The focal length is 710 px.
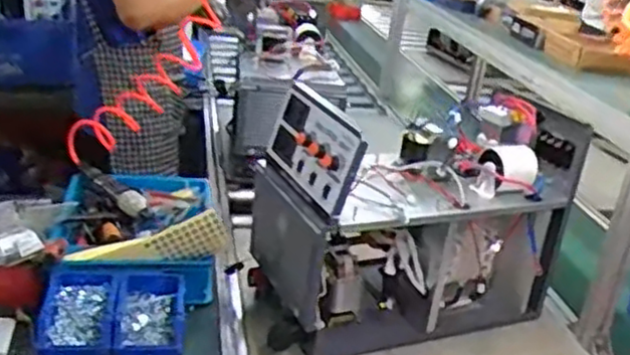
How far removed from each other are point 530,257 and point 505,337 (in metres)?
0.146

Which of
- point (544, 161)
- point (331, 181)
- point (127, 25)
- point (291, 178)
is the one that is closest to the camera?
point (331, 181)

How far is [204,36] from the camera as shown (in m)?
2.266

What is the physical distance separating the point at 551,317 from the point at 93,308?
797 mm

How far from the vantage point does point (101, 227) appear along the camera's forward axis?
122.4cm

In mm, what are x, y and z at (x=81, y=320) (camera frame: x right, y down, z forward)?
(-346, 212, 1062)

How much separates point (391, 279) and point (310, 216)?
219mm

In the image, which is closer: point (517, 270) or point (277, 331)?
point (277, 331)

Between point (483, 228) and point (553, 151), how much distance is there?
19.9 cm

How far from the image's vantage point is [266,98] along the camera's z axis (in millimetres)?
1635

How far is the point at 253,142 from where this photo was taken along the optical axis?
5.532 ft

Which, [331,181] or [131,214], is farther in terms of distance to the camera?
[131,214]

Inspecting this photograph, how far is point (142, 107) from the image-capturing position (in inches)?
65.82

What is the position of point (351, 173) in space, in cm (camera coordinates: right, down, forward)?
(5.1, -0.6, 99.0)

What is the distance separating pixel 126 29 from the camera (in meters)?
1.507

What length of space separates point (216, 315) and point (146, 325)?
5.08 inches

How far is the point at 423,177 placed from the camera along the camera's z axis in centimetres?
117.8

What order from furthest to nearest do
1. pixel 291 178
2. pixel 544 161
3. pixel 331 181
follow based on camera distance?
pixel 544 161, pixel 291 178, pixel 331 181

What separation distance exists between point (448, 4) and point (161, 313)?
143.2cm

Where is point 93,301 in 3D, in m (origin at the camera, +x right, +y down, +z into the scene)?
(-0.335, 0.188, 1.083)

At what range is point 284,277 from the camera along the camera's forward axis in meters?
1.142

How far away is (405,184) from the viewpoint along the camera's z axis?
117.8 centimetres

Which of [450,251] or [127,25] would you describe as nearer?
[450,251]
